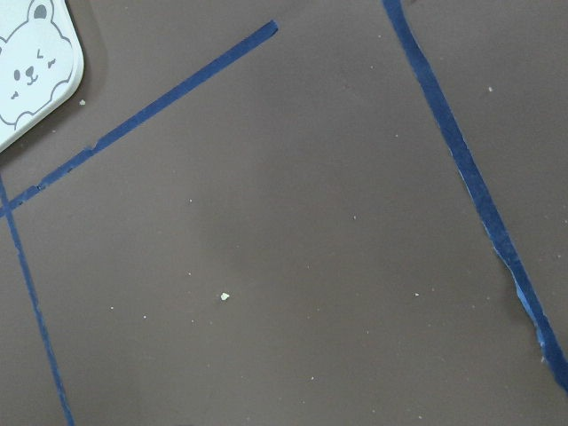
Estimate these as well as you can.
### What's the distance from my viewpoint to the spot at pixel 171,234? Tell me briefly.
I'd say 32.7 cm.

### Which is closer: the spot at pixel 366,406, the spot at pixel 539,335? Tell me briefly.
Looks like the spot at pixel 539,335.

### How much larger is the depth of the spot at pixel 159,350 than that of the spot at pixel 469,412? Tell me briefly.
Just about 9.2 cm.

